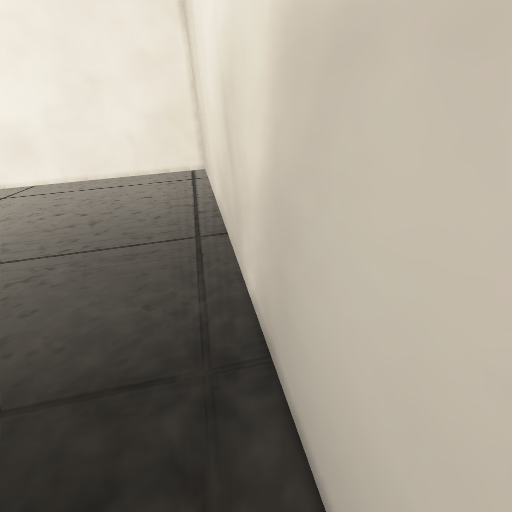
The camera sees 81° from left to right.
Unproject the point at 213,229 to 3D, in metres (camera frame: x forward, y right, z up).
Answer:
(1.047, -0.150, 0.094)

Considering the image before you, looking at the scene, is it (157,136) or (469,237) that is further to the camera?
(157,136)

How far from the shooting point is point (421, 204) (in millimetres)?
101

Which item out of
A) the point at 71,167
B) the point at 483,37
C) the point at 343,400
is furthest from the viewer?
the point at 71,167

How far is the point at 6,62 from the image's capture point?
6.441ft

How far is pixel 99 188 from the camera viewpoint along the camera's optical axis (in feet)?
6.458

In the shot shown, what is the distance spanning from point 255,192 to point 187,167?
7.293ft

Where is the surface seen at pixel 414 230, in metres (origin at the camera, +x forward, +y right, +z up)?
(0.106, 0.057, 0.009)

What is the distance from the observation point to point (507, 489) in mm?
84

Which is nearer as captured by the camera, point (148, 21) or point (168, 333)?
point (168, 333)

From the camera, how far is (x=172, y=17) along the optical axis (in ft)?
6.705

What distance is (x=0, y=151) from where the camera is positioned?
2149 millimetres

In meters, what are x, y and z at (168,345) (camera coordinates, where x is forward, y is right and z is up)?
(0.507, -0.150, -0.153)

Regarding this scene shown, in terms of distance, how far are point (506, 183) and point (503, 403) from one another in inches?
2.33

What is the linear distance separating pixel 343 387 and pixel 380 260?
0.343ft

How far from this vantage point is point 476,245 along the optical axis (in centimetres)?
8.2

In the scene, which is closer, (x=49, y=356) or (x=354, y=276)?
(x=354, y=276)

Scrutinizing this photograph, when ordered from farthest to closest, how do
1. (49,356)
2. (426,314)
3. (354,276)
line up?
1. (49,356)
2. (354,276)
3. (426,314)

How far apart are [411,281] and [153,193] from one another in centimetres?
175.0

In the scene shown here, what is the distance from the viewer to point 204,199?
1475mm

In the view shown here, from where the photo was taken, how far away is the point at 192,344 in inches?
19.88

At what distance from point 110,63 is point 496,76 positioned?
262.3cm
